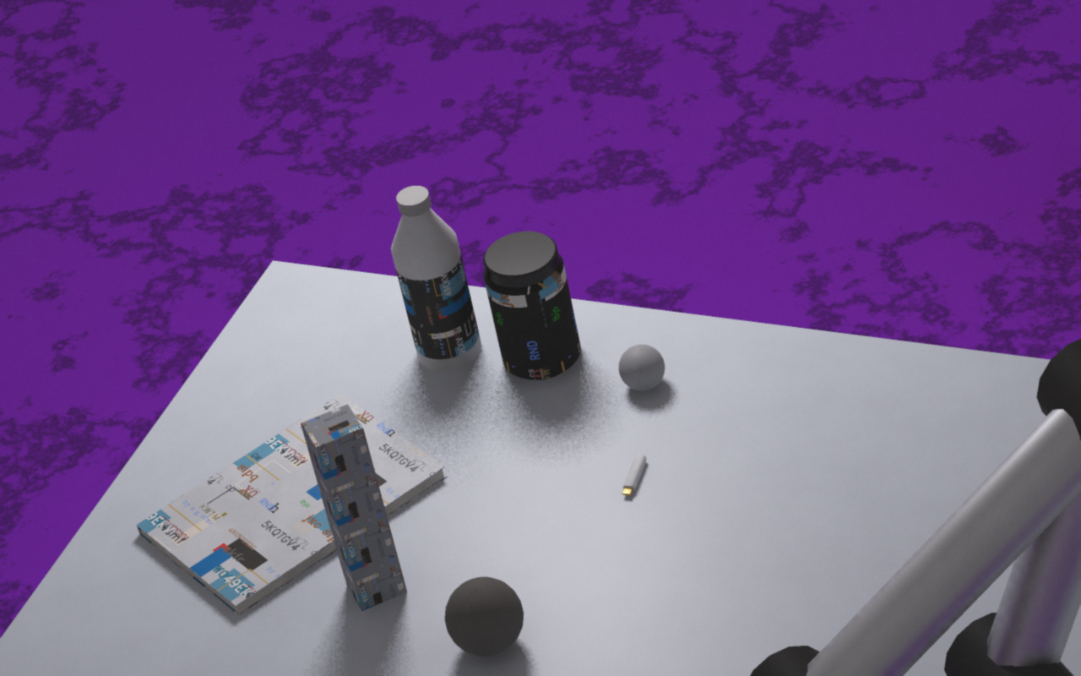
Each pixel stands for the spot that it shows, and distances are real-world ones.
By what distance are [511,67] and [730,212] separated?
57.8 centimetres

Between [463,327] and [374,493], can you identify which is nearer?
[374,493]

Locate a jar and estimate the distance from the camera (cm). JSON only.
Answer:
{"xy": [531, 305], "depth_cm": 283.3}

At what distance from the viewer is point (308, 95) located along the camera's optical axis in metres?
5.047

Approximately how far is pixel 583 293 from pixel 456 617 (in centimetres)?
195.7

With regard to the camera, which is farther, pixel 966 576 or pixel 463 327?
pixel 463 327

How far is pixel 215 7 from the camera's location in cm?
531.0

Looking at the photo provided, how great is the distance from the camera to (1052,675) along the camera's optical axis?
221.1 cm

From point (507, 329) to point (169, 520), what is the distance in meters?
0.355

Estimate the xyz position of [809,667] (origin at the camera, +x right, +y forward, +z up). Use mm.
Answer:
(190, 2184, -232)

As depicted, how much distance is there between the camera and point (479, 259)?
462.1 centimetres

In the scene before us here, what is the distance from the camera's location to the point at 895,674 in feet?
7.111

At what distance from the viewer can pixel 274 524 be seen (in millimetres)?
2778

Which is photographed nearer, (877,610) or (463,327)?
(877,610)

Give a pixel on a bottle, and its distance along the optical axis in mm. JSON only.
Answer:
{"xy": [433, 286], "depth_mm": 2865}

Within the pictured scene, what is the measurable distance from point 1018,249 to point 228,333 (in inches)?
67.35

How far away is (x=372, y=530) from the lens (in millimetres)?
2644

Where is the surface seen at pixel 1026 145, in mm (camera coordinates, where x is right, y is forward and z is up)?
(723, 4612, 286)

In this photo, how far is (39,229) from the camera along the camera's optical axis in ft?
16.004
